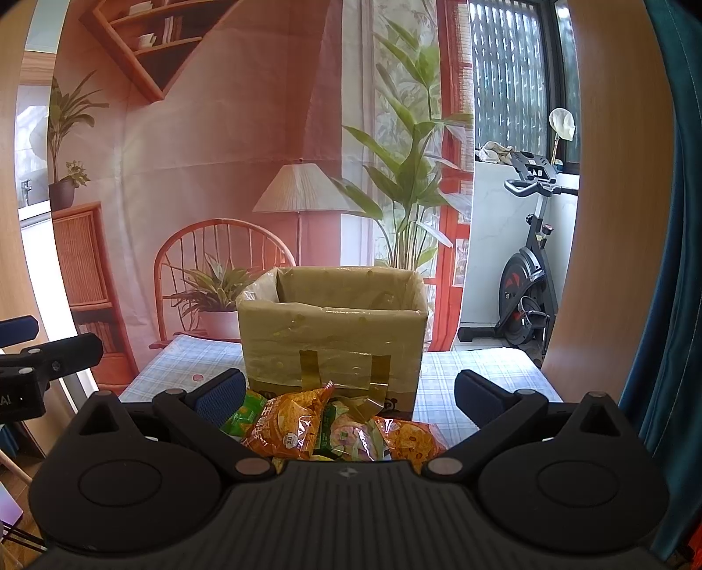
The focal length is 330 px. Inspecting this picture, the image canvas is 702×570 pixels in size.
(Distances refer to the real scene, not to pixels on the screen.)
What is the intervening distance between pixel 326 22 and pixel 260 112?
0.997 feet

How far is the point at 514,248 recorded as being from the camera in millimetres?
1749

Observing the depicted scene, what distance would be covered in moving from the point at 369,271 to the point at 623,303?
0.494 meters

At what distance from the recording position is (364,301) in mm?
667

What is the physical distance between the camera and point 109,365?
813mm

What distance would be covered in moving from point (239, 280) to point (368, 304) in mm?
370

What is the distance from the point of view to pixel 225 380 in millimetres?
111

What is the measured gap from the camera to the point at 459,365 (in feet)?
2.331

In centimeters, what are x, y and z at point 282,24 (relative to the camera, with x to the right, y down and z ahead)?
(-16.6, -67.1, 60.2)

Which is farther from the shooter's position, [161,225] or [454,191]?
[454,191]

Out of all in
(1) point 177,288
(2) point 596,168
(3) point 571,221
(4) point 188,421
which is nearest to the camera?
(4) point 188,421

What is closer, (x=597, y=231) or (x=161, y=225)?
(x=597, y=231)

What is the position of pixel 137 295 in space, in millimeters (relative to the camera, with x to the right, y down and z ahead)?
(-589, 10, 778)

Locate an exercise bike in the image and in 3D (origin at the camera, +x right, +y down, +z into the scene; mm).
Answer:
(531, 281), at (833, -50, 1323)

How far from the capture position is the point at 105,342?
2.577 ft

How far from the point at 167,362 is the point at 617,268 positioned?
979mm

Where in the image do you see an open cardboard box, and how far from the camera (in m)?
(334, 342), 0.484 m

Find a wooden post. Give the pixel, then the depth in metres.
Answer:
(601, 219), 0.473 metres

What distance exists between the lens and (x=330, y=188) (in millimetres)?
791

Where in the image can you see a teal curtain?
[671,307]

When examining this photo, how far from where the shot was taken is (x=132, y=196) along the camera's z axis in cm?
68.4

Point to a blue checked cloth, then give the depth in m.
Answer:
(503,370), 0.676 m
